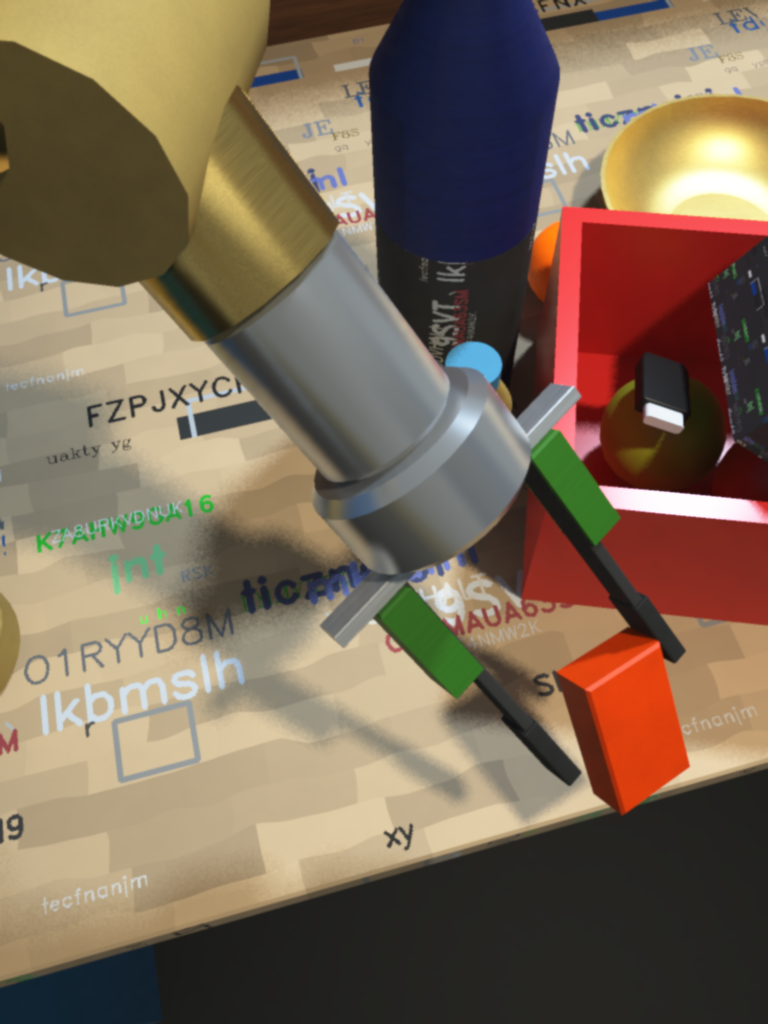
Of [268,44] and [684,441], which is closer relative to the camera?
[684,441]

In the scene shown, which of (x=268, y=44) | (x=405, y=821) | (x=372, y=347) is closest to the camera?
(x=372, y=347)

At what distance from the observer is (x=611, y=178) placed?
0.657 m

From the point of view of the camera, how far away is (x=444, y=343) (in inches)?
20.23

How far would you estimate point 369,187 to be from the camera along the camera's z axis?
2.314 feet

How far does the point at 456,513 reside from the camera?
0.280 m

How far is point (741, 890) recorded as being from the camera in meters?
1.091

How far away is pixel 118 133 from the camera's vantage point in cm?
20.6

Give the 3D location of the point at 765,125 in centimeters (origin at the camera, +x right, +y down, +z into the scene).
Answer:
(29.1, -29.5, 68.0)

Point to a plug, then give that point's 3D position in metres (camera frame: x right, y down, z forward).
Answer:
[662,392], at (0.153, -0.066, 0.489)

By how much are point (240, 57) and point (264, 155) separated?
27mm

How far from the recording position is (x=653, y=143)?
68.3 centimetres

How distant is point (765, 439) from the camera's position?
0.423 meters

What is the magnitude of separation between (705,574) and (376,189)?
26.6 centimetres

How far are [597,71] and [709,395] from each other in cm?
39.8

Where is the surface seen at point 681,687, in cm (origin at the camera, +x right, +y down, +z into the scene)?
(16.9, 10.0, 50.6)

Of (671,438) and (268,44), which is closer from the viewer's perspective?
(671,438)

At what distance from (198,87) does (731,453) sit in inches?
15.19
